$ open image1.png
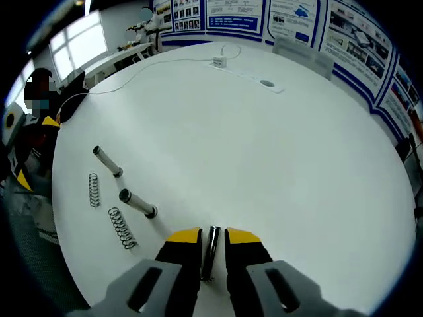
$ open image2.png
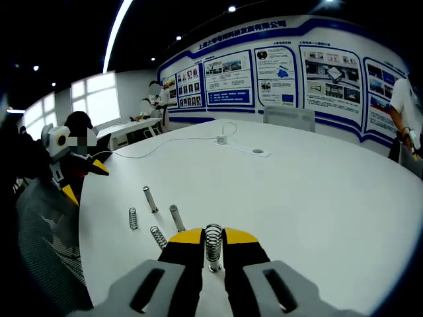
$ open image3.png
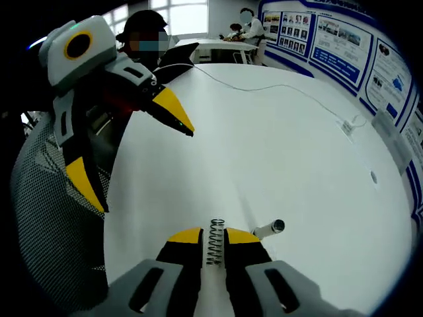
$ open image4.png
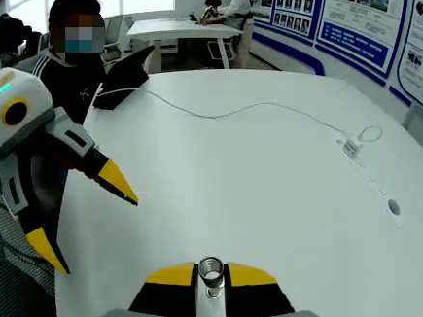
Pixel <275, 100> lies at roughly 55.9 cm from the camera.
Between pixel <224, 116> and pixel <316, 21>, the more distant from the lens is pixel <316, 21>.
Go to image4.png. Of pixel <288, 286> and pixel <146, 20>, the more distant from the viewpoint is pixel <146, 20>.
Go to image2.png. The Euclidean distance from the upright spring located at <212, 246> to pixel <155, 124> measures 254.1 cm.
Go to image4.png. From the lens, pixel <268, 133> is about 42.9 cm away.
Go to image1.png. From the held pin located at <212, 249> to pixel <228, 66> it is 48.7 cm.
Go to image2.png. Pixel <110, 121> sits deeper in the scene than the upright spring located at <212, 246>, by 329.6 cm.
